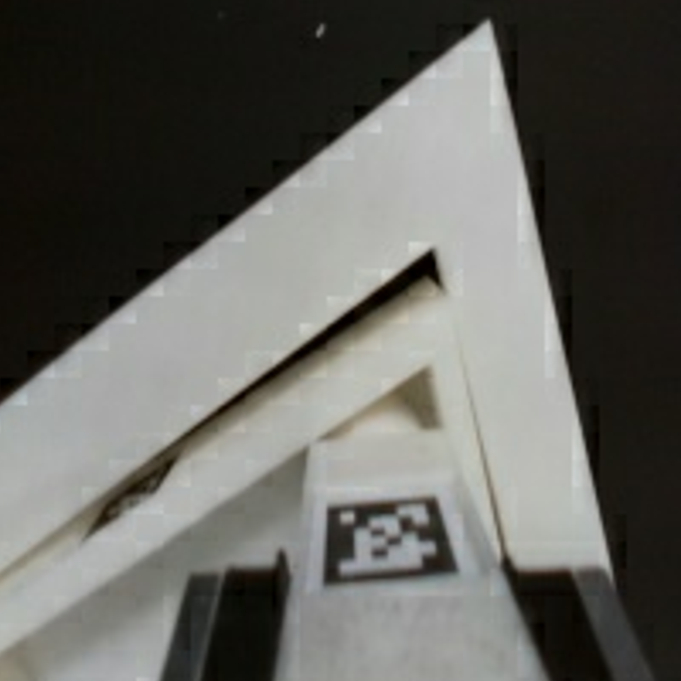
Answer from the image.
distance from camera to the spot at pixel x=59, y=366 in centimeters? 12.4
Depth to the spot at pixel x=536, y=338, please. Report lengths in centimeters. 11.4
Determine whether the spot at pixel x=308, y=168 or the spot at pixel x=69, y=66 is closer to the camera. spot at pixel x=308, y=168
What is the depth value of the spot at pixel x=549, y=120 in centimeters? 13.6
